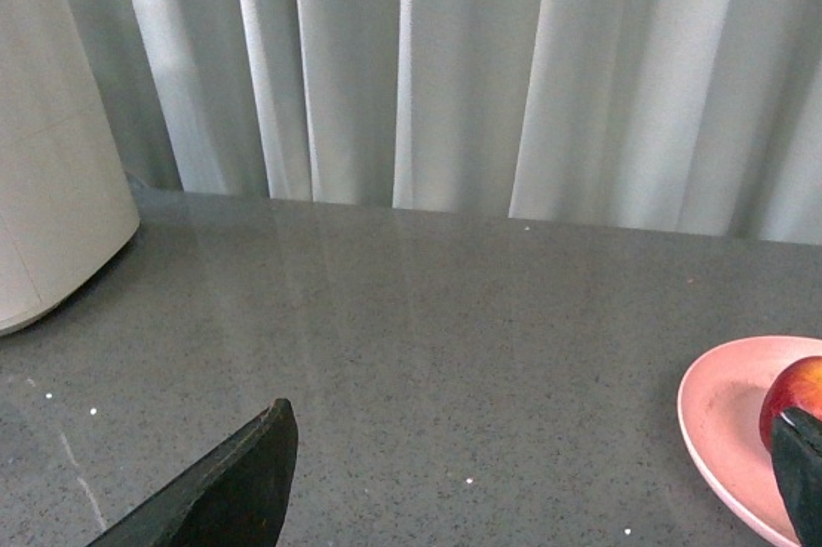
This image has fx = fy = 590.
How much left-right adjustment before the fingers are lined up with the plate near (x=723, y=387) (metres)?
right 0.189

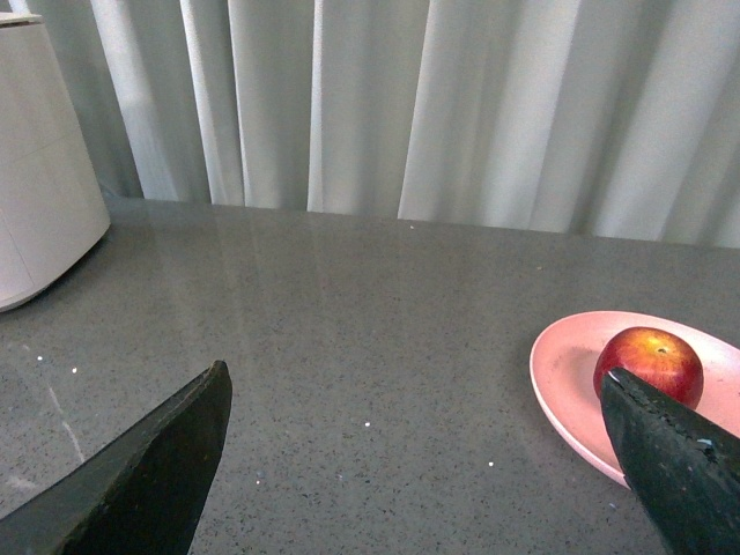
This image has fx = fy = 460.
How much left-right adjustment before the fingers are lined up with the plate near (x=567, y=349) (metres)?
right 0.194

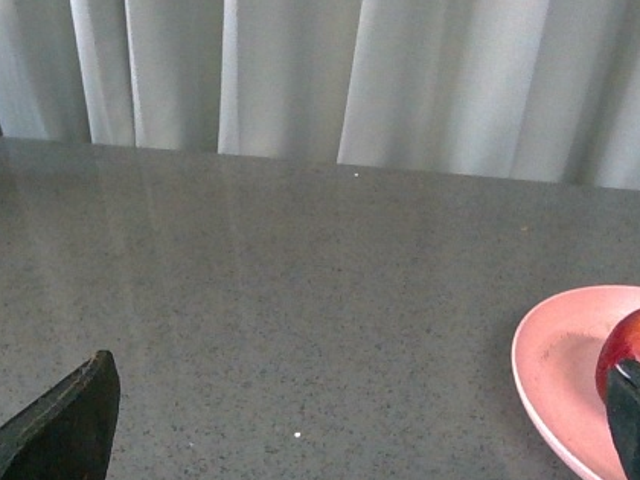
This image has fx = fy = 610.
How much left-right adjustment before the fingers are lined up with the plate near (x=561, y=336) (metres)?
right 0.194

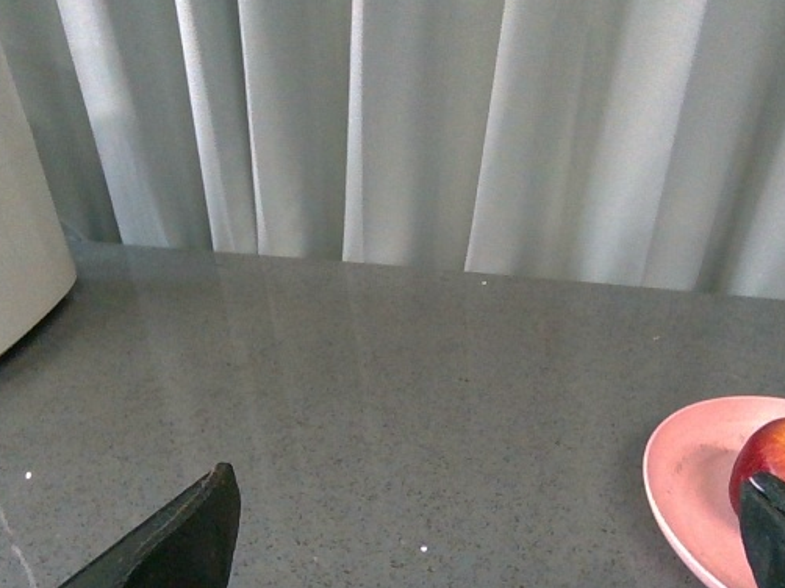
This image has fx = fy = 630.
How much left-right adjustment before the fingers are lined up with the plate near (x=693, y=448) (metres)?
right 0.194

